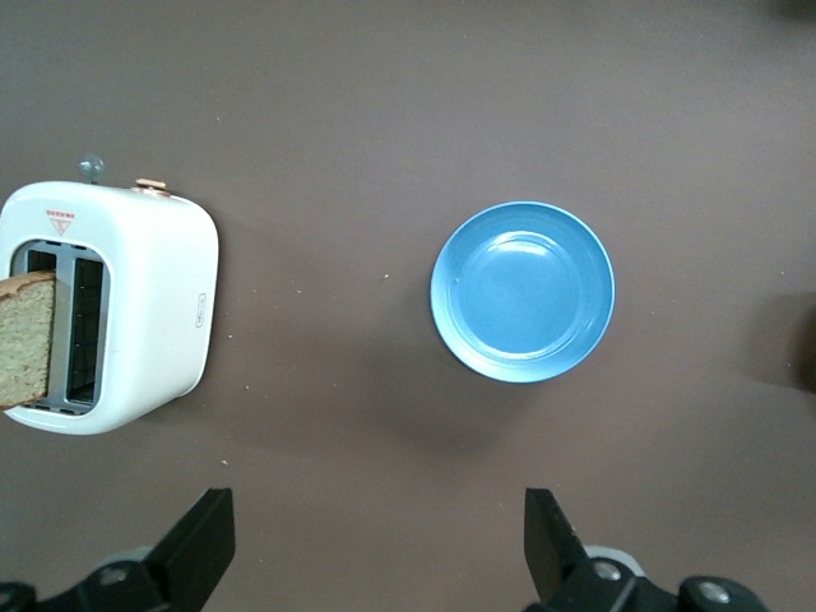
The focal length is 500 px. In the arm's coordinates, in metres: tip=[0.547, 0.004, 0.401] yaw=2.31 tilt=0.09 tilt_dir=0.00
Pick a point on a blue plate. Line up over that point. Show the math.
Blue plate: pixel (523, 283)
Where the gripper would land: (425, 309)
Error right in the picture ≈ 0.110 m
Error up in the picture ≈ 0.030 m
Picture right, in the arm's axes = (cos(yaw), sin(yaw)) = (cos(2.31), sin(2.31)) = (-0.674, 0.739)
Picture up, in the arm's axes = (-sin(yaw), cos(yaw)) = (-0.739, -0.674)
Move = error right · picture right + error up · picture up = 0.110 · (-0.674, 0.739) + 0.030 · (-0.739, -0.674) = (-0.096, 0.061) m
Target = tip + move = (0.547, 0.004) + (-0.096, 0.061) = (0.451, 0.065) m
Distance to move = √((-0.096)² + 0.061²) = 0.114 m
Already lined up (within 0.02 m)? 0.114 ≥ 0.02, so no
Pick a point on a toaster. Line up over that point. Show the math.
Toaster: pixel (131, 254)
Where the gripper would land: (425, 309)
Error right in the picture ≈ -0.243 m
Error up in the picture ≈ 0.075 m
Picture right, in the arm's axes = (cos(yaw), sin(yaw)) = (cos(2.31), sin(2.31)) = (-0.674, 0.739)
Picture up, in the arm's axes = (-sin(yaw), cos(yaw)) = (-0.739, -0.674)
Move = error right · picture right + error up · picture up = -0.243 · (-0.674, 0.739) + 0.075 · (-0.739, -0.674) = (0.108, -0.230) m
Target = tip + move = (0.547, 0.004) + (0.108, -0.230) = (0.655, -0.226) m
Distance to move = √(0.108² + (-0.230)²) = 0.254 m
Already lined up (within 0.02 m)? 0.254 ≥ 0.02, so no
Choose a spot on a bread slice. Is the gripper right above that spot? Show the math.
Bread slice: pixel (27, 293)
Where the gripper would land: (425, 309)
Error right in the picture ≈ -0.315 m
Error up in the picture ≈ 0.045 m
Picture right, in the arm's axes = (cos(yaw), sin(yaw)) = (cos(2.31), sin(2.31)) = (-0.674, 0.739)
Picture up, in the arm's axes = (-sin(yaw), cos(yaw)) = (-0.739, -0.674)
Move = error right · picture right + error up · picture up = -0.315 · (-0.674, 0.739) + 0.045 · (-0.739, -0.674) = (0.179, -0.263) m
Target = tip + move = (0.547, 0.004) + (0.179, -0.263) = (0.726, -0.259) m
Distance to move = √(0.179² + (-0.263)²) = 0.318 m
Lined up (within 0.02 m)? 0.318 ≥ 0.02, so no
